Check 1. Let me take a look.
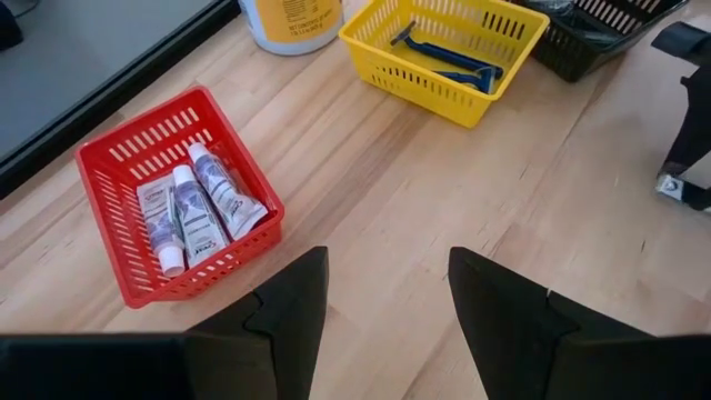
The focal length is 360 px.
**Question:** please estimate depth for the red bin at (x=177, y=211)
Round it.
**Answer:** 12 inches.

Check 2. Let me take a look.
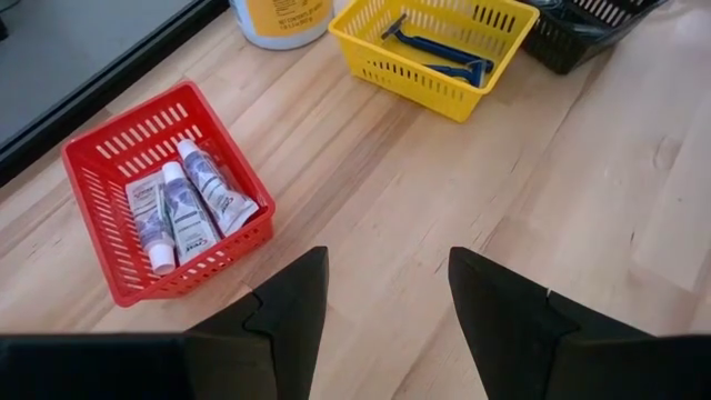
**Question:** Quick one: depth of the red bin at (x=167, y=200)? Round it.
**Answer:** 11 inches.

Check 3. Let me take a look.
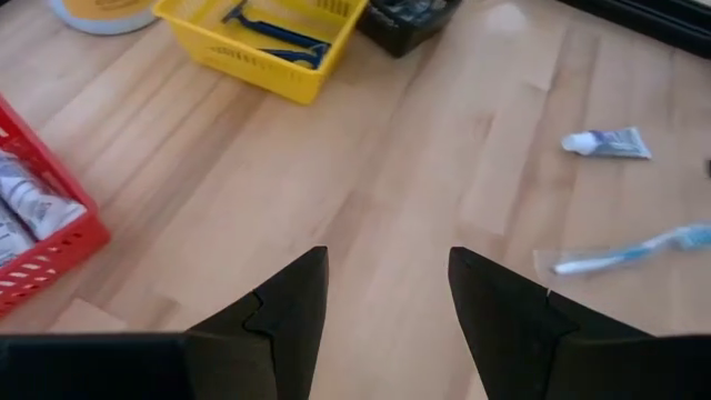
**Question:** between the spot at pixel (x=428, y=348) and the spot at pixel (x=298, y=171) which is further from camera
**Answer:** The spot at pixel (x=298, y=171).

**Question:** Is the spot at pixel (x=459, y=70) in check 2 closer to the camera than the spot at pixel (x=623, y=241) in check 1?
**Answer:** No.

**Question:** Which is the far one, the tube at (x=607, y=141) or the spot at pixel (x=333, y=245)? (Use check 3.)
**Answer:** The tube at (x=607, y=141).

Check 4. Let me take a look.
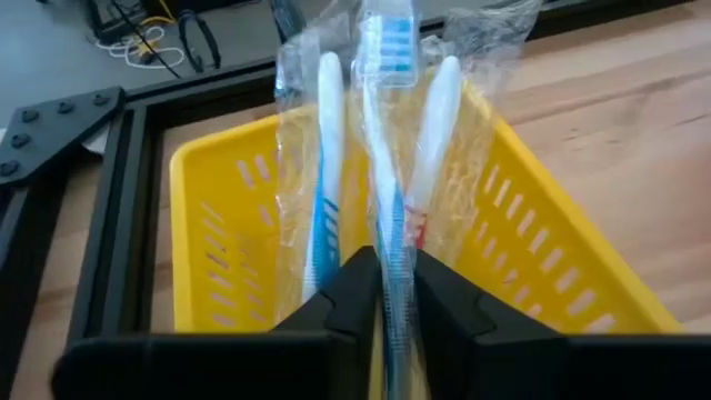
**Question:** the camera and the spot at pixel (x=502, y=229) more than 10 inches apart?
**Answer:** No.

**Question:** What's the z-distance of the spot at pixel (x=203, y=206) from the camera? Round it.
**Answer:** 5 inches.

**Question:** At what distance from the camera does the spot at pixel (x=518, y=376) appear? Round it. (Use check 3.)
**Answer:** 3 inches.

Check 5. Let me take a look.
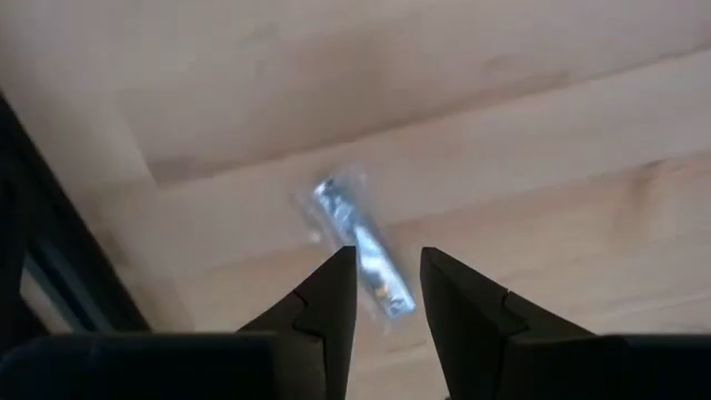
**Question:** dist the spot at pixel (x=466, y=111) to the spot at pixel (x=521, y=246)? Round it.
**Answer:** 3 inches.

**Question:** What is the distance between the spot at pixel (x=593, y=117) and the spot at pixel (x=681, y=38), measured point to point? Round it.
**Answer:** 2 inches.

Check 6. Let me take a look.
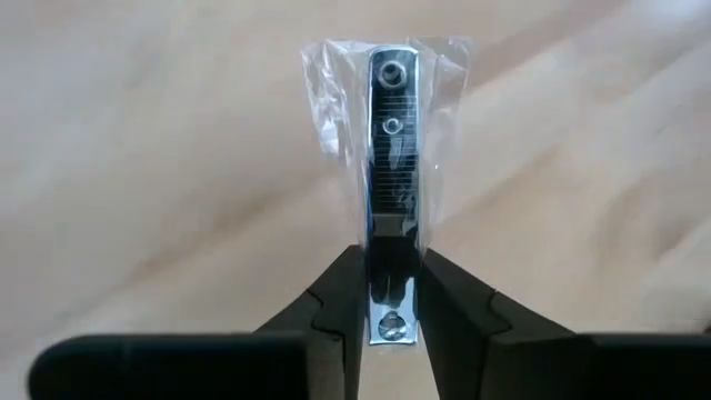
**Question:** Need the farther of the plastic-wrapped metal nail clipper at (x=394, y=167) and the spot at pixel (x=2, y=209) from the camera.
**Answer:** The spot at pixel (x=2, y=209).

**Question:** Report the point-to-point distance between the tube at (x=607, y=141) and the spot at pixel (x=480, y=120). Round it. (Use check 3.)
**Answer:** 5 inches.

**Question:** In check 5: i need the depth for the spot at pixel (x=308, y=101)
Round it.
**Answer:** 6 inches.

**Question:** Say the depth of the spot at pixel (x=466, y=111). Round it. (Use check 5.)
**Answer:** 6 inches.

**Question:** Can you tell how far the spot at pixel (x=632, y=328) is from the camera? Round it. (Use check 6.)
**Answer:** 8 inches.

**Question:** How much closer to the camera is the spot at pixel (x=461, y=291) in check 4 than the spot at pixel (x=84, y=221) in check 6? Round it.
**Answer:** 2 inches.

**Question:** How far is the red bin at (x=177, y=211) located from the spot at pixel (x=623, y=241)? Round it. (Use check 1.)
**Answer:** 14 inches.

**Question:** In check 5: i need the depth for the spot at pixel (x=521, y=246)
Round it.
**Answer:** 8 inches.

